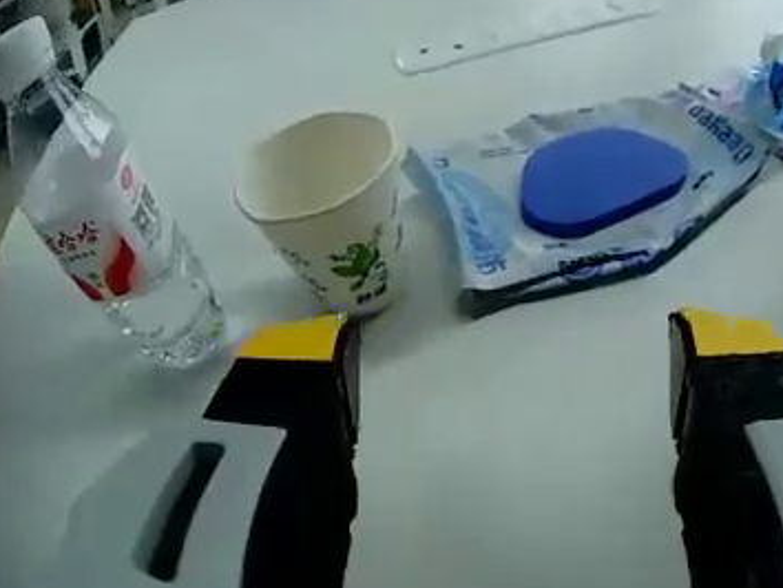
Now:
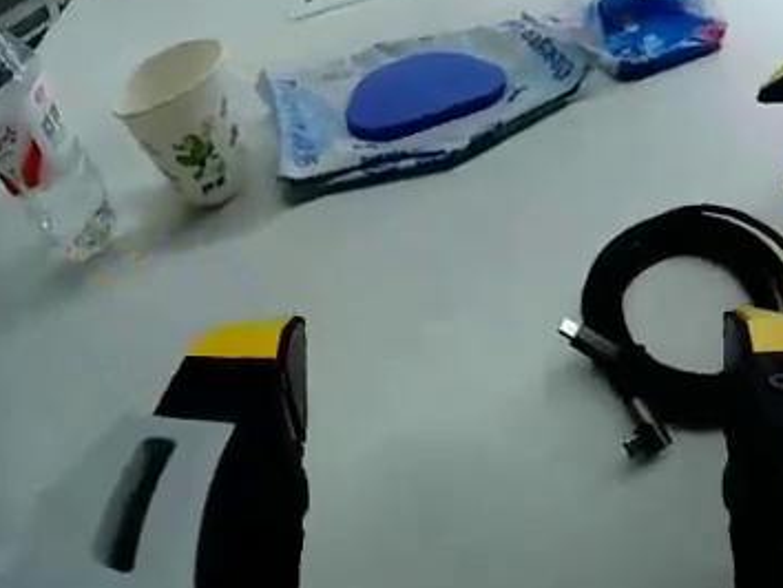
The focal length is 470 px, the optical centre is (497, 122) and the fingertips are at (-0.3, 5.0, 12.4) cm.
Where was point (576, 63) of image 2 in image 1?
[756, 145]
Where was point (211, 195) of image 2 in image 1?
[366, 305]
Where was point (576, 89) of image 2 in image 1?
[757, 174]
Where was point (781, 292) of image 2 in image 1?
out of view
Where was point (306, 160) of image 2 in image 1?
[490, 264]
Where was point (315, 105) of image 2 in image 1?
[478, 190]
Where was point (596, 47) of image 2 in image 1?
[769, 127]
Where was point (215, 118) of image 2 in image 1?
[385, 221]
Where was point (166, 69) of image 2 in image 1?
[310, 156]
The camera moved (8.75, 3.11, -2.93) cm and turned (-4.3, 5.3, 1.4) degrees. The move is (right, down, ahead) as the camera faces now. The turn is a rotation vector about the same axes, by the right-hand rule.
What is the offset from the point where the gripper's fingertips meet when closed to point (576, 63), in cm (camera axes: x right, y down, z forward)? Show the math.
Same point in image 1: (756, 145)
Lens distortion: too large to triangulate
Depth ≈ 31.6 cm
Right of the camera = (x - centre x) × depth / focal length = (576 - 497) × 31.6 / 470 = 5.3 cm
Down from the camera = (y - centre y) × depth / focal length = (63 - 122) × 31.6 / 470 = -4.0 cm
Offset = (right, down, depth) - fingertips = (5.3, -4.0, 31.6) - (-0.3, 5.0, 12.4) = (5.6, -9.0, 19.2) cm
Would the fingertips close on that exact spot? no
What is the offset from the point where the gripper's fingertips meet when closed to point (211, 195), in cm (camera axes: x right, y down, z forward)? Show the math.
Same point in image 1: (366, 305)
Lens distortion: too large to triangulate
Depth ≈ 23.4 cm
Right of the camera ≈ -16.7 cm
Down from the camera ≈ 4.3 cm
Offset = (right, down, depth) - fingertips = (-16.7, 4.3, 23.4) - (-0.3, 5.0, 12.4) = (-16.4, -0.7, 11.0) cm
Would the fingertips close on that exact spot? no
